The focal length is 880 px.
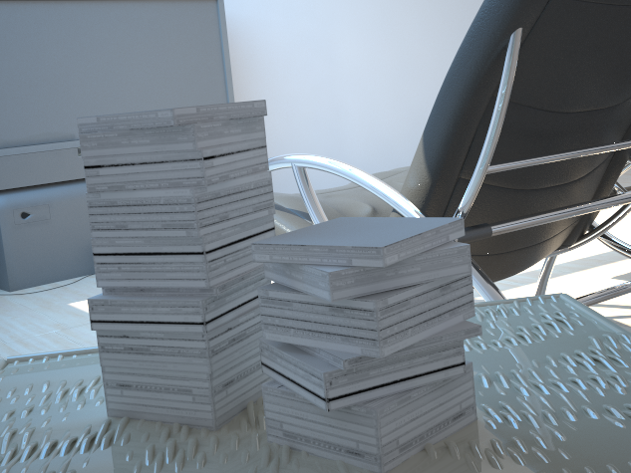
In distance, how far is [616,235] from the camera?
4.21 metres

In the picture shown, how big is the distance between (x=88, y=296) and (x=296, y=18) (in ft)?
8.58

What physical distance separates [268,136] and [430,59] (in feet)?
4.98

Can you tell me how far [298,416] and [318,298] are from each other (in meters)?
0.11

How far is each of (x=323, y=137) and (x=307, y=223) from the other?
151 inches

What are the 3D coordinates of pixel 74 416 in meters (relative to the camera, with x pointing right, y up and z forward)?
(-0.24, -0.18, 0.89)

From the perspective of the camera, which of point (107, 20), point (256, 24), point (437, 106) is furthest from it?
point (256, 24)

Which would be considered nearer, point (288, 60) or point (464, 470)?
point (464, 470)

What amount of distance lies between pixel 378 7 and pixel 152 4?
1972 millimetres

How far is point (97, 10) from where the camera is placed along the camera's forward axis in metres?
4.58

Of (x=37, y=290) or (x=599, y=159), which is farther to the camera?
(x=37, y=290)

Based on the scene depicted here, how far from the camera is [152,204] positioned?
2.67 feet

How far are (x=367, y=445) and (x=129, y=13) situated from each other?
14.3 feet

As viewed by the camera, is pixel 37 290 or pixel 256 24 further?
pixel 256 24

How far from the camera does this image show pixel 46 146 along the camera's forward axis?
4.45 metres

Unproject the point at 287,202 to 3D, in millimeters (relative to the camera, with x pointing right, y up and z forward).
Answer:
(-74, 91, 2352)

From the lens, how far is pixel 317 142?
5.97 metres

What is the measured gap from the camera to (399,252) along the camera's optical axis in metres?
0.67

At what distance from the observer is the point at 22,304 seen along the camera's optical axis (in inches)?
158

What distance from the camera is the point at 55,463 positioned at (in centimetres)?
78

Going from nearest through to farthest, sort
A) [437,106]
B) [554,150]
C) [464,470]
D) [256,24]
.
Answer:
[464,470], [437,106], [554,150], [256,24]

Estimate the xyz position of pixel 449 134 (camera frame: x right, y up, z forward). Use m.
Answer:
(0.26, 0.19, 1.68)

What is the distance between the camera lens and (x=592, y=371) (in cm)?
87
